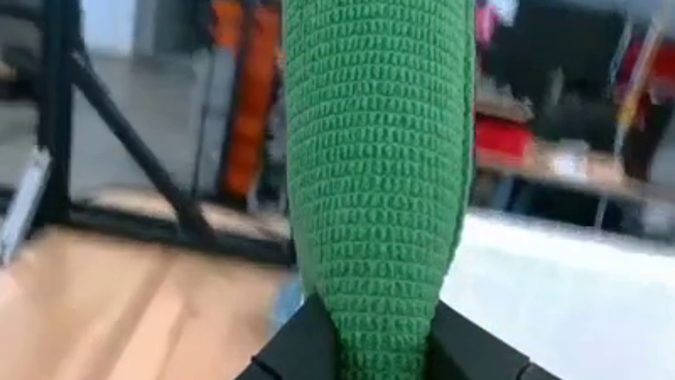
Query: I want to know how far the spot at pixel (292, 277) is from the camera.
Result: Roughly 756 millimetres.
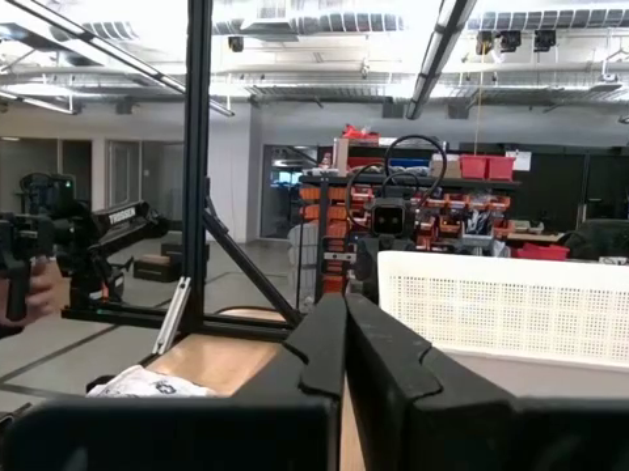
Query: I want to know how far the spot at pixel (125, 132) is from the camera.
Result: Roughly 4963 millimetres.
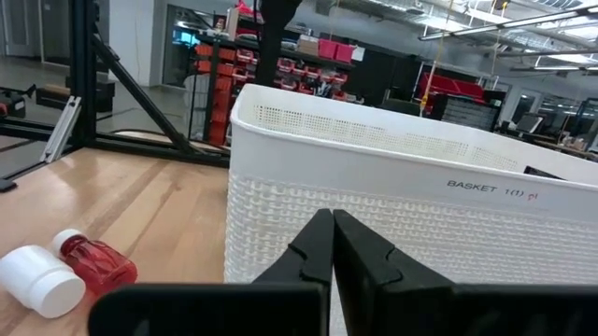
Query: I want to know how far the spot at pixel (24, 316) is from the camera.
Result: Roughly 266 millimetres.
